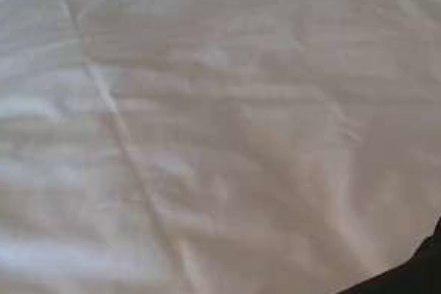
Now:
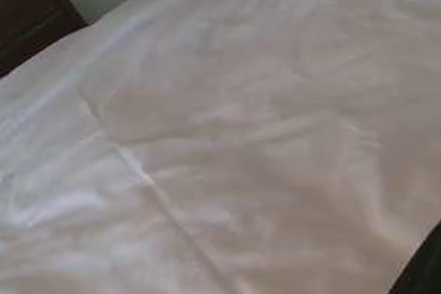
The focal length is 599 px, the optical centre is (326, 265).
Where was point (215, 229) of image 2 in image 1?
[170, 179]
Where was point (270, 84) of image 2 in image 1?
[265, 41]
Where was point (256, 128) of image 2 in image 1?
[239, 83]
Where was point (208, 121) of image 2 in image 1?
[191, 62]
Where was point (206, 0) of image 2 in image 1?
out of view
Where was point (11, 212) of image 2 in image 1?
out of view
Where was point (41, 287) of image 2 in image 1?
out of view
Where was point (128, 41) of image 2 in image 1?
out of view
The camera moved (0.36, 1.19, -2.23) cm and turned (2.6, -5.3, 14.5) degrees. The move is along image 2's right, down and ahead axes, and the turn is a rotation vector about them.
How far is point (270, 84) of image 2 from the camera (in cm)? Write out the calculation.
Match in image 1: (265, 41)
Lens distortion: small
Corrected for the turn = (265, 41) rotated by (-2.6, 5.3, -14.5) degrees = (271, 88)
Parallax in y = 88 − 84 = 4 px, too small to triangulate
Estimated depth ≈ 71.7 cm
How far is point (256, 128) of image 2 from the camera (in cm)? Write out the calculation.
Match in image 1: (239, 83)
Lens distortion: small
Corrected for the turn = (239, 83) rotated by (-2.6, 5.3, -14.5) degrees = (257, 134)
Parallax in y = 134 − 128 = 6 px, too small to triangulate
Estimated depth ≈ 65.3 cm
